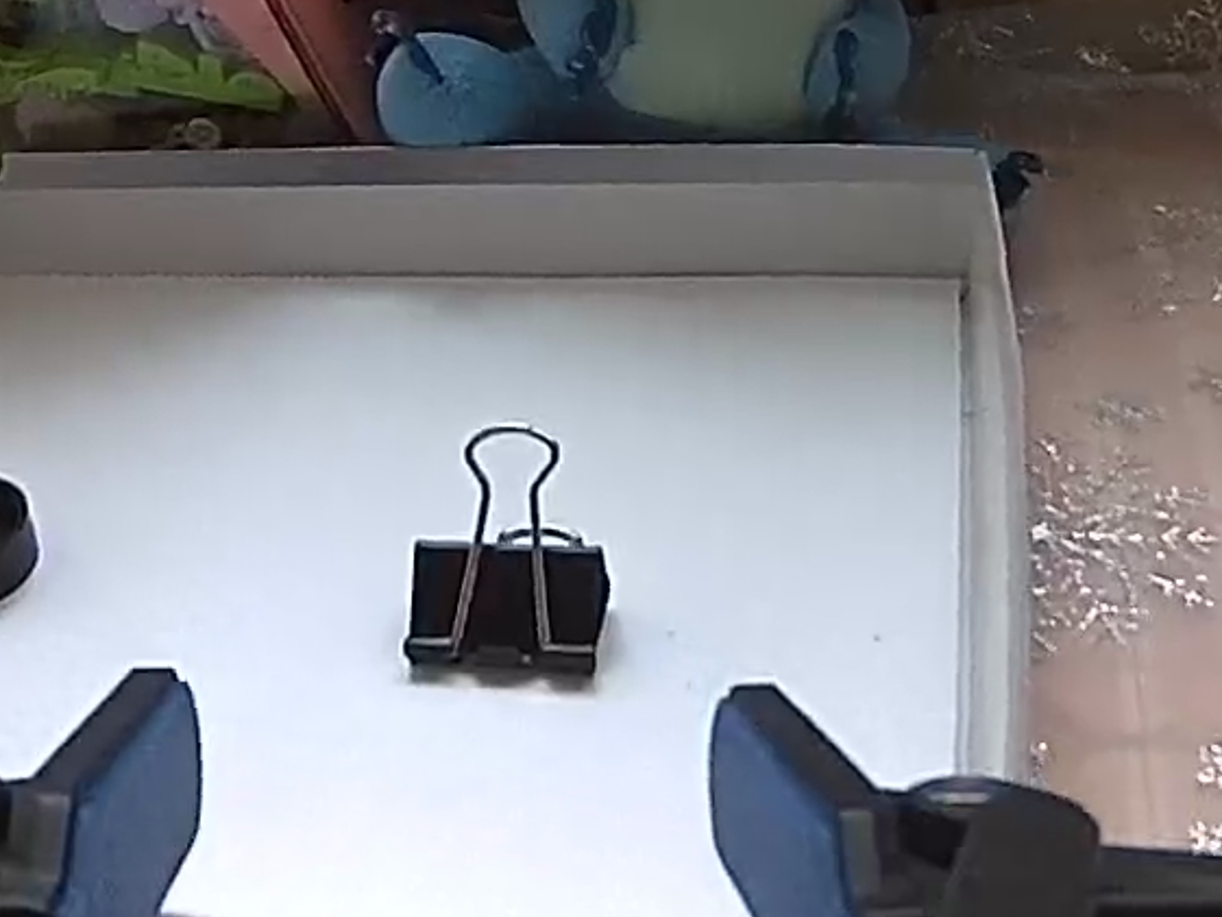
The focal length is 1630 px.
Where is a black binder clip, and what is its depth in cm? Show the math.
Pixel: (508, 606)
Endpoints: (418, 543), (605, 558)
Span in the image = √((605 - 418)² + (558 - 543)²) = 188 px
True span ≈ 3.3 cm
Depth = focal length × true span / span in the image = 1630 × 3.3 / 188 = 28.6 cm
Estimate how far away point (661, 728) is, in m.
0.26
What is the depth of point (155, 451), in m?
0.35
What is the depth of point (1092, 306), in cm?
35.3
